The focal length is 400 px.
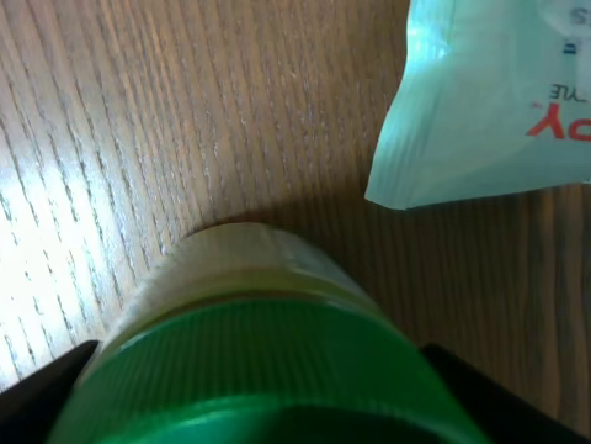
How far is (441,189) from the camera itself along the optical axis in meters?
0.090

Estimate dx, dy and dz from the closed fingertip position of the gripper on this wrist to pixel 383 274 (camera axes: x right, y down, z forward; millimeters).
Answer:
(36, -18, 33)

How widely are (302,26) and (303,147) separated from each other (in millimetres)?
33

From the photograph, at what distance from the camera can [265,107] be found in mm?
112

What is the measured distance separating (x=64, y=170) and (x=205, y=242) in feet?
0.148

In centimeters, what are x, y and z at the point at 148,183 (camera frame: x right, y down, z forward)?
(-4.2, -1.1, 11.1)

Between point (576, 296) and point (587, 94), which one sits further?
point (576, 296)

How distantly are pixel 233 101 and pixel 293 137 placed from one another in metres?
0.020

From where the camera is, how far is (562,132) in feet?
0.273

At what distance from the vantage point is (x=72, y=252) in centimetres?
11.0

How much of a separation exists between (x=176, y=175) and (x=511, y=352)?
12.4cm

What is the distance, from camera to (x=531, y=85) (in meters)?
0.083

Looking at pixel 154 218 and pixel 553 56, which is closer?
pixel 553 56

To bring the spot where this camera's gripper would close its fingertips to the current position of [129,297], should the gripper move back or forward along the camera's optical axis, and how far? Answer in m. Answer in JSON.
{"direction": "forward", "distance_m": 0.020}

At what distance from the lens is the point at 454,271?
0.131 meters

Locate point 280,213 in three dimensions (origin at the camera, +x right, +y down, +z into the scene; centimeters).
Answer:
(-0.5, -0.2, 11.8)

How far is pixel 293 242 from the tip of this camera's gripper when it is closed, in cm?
3.4

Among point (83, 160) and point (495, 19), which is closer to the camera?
point (495, 19)

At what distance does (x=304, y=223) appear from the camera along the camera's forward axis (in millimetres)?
120

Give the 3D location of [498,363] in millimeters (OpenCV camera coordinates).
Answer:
(68, 48, 141)

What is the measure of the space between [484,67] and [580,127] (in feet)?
0.071

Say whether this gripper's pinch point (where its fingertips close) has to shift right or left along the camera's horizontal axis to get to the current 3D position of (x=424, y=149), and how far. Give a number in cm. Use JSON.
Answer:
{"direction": "right", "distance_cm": 3.7}

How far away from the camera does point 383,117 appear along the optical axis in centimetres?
11.9

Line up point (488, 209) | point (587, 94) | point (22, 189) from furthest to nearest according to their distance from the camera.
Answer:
1. point (488, 209)
2. point (22, 189)
3. point (587, 94)

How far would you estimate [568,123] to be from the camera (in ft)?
0.270

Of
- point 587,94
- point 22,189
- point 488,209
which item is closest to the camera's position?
point 587,94

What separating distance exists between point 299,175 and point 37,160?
7.3cm
